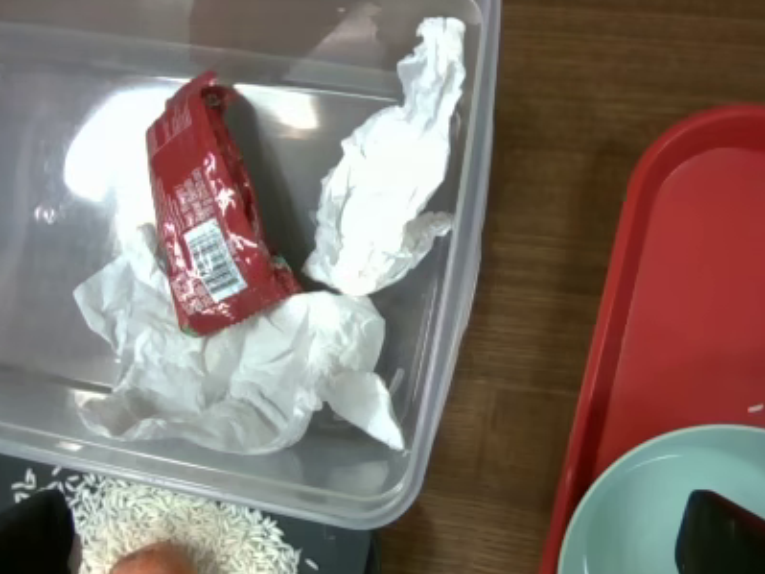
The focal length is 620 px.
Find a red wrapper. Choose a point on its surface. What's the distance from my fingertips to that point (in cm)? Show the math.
Where the fingertips would meet: at (376, 524), depth ≈ 9.5 cm
Red wrapper: at (231, 281), depth ≈ 26.3 cm
Ahead = object depth − fingertip depth = 26.3 − 9.5 = 16.8 cm
Right of the fingertips ≈ -6.3 cm
Down from the fingertips ≈ -4.3 cm
Straight-line distance = √(ahead² + right² + down²) = √(16.8² + (-6.3)² + (-4.3)²) = 18.5 cm
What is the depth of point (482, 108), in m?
0.189
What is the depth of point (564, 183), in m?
0.288
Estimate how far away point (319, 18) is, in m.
0.257
